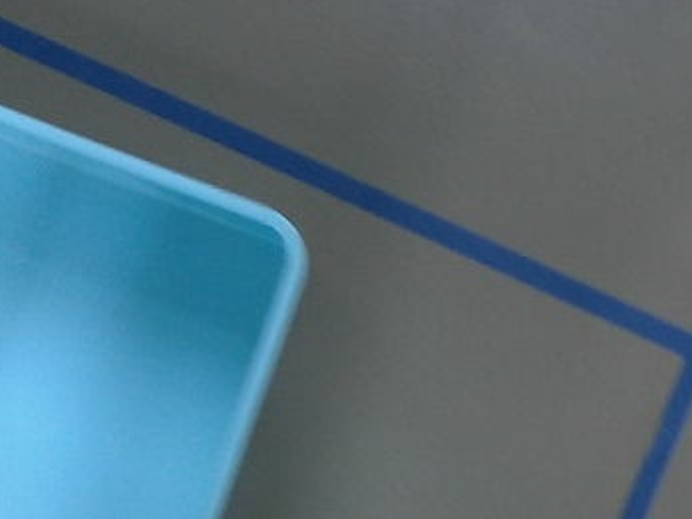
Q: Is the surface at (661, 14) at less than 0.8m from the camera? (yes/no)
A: yes
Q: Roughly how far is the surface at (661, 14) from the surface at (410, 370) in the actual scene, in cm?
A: 18.1cm
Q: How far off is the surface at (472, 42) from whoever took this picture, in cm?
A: 37.4cm
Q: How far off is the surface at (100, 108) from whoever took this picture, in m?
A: 0.381m
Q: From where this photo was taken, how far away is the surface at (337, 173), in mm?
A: 377mm
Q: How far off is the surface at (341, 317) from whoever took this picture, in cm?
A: 37.7cm
